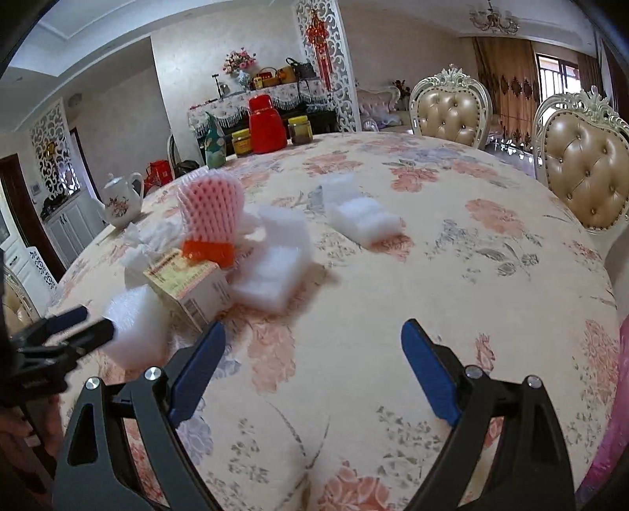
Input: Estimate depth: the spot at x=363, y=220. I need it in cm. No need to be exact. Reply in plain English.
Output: 27 centimeters, roughly.
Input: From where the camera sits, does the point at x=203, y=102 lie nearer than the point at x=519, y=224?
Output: nope
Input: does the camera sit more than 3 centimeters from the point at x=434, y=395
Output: yep
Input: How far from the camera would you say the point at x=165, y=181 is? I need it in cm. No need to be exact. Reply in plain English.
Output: It's 241 centimeters away.
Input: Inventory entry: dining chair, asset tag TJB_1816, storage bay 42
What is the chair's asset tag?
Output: TJB_1816
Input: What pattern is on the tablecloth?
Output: Flowers and leaves
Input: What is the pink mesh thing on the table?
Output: It looks like a foam netting sleeve, the kind used to protect fruit.
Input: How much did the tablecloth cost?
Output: The photo doesn't show what the tablecloth cost, so I can't tell.
